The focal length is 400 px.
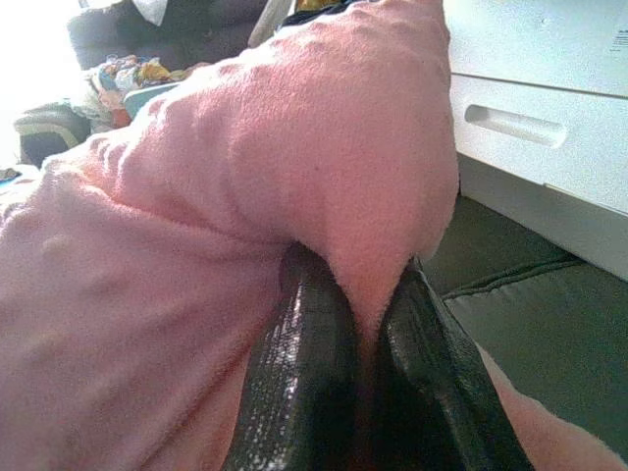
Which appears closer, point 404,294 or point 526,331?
point 404,294

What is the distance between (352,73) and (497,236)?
0.503 m

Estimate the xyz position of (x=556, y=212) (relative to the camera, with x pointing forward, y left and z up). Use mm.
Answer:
(493, -306, 32)

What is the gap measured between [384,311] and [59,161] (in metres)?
0.129

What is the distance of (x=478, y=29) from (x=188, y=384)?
0.563 metres

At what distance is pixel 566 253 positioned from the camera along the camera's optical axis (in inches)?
19.61

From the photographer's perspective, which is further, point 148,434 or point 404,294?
point 148,434

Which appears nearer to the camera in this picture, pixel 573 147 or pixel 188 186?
pixel 188 186

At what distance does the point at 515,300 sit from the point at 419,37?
367mm

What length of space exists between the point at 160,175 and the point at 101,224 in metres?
0.022

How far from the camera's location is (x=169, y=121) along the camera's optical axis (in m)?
0.105

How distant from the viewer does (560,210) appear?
48.6 centimetres

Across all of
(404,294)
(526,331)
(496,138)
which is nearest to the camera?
(404,294)

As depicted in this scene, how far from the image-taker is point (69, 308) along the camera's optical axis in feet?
0.315

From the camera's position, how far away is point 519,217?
1.836ft

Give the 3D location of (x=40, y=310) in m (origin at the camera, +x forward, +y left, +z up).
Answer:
(0.097, 0.068, -0.018)

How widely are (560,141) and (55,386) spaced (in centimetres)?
46.8

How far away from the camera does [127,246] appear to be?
10.4 centimetres

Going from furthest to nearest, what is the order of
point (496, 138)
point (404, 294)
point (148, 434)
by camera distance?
point (496, 138), point (148, 434), point (404, 294)

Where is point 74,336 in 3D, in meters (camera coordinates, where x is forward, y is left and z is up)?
(0.092, 0.057, -0.023)

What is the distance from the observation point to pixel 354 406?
0.061 metres

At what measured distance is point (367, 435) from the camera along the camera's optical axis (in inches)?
2.62

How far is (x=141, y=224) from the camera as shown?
104 millimetres
